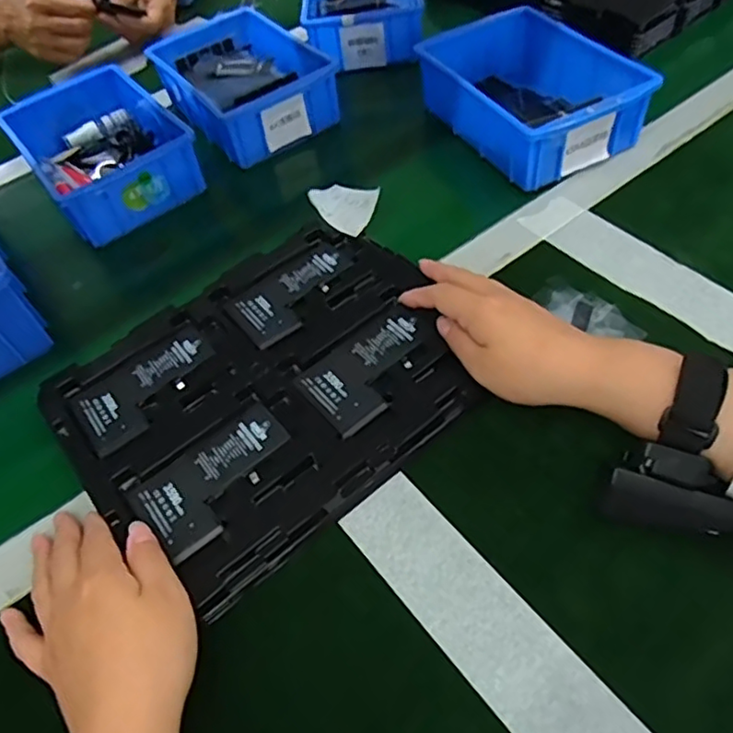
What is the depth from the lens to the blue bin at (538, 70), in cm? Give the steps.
Edges: (423, 40), (631, 147)
Actual size across the line of sight ≈ 21.3 cm
Apparent size = √((631 - 423)² + (147 - 40)²) = 234 px
Focal length ≈ 610 px
Distance = focal length × actual size / apparent size = 610 × 21.3 / 234 = 55.5 cm
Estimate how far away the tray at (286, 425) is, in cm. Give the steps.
Edges: (86, 491), (427, 282)
Actual size across the line of sight ≈ 27.5 cm
Apparent size = √((427 - 86)² + (491 - 282)²) = 400 px
Distance = focal length × actual size / apparent size = 610 × 27.5 / 400 = 41.9 cm
